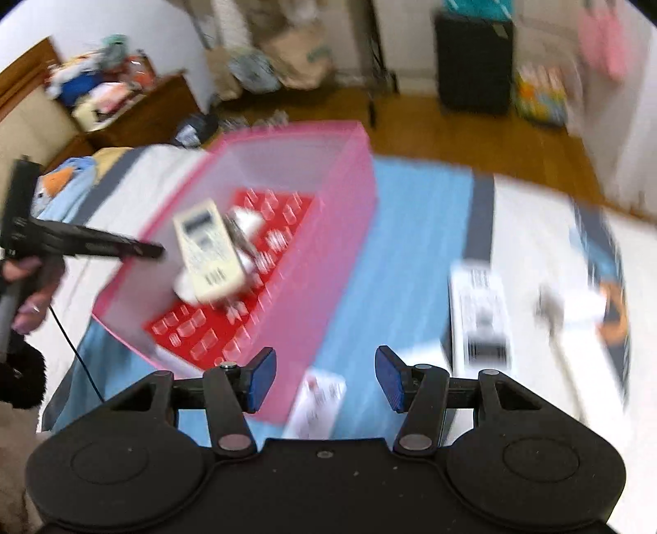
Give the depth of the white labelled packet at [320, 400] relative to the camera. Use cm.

25.4

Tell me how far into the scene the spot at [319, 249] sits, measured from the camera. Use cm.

25.1

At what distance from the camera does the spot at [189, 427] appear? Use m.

0.272

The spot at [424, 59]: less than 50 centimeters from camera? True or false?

False.

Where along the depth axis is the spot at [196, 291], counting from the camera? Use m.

0.290

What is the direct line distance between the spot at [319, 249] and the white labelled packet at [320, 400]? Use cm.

12.9

